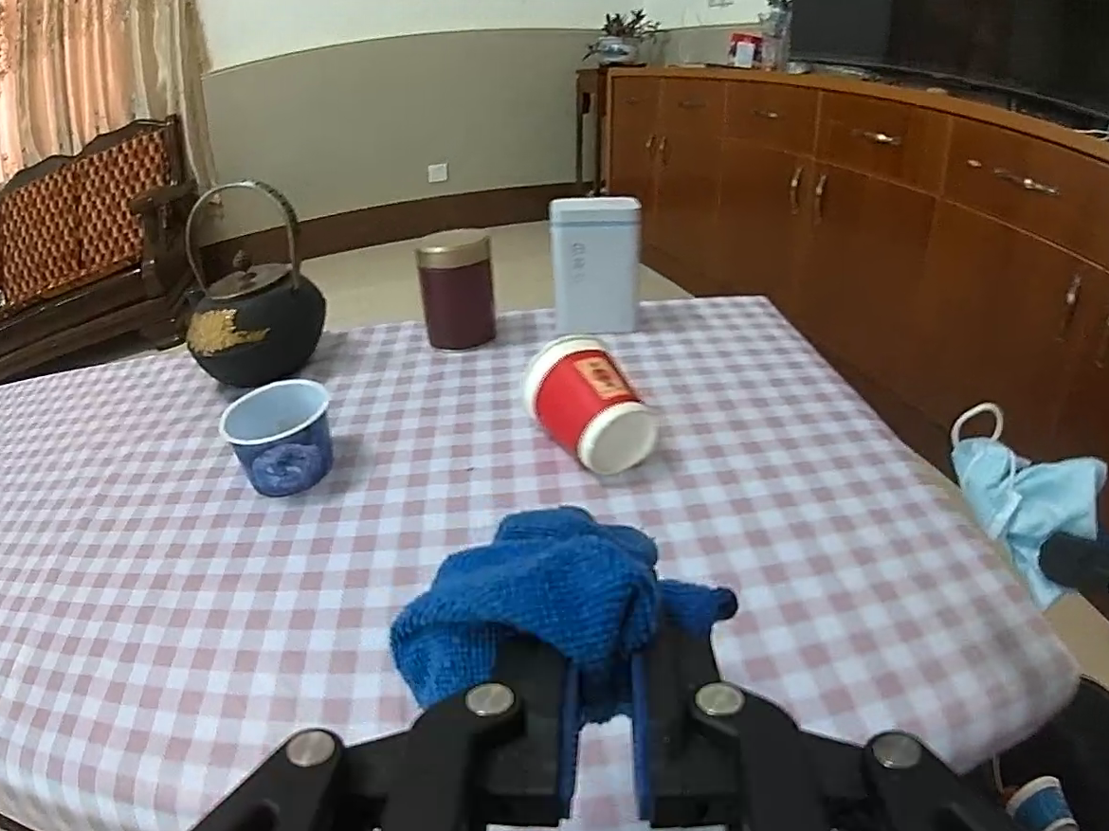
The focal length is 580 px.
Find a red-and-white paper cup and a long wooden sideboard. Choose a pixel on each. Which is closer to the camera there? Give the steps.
Red-and-white paper cup: at (579, 394), depth ≈ 36.4 cm
Long wooden sideboard: at (963, 253), depth ≈ 92.0 cm
Compare the depths: 36.4 < 92.0
Closer to the camera: red-and-white paper cup
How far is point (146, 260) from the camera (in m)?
1.48
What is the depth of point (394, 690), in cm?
24.4
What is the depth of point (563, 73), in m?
2.32
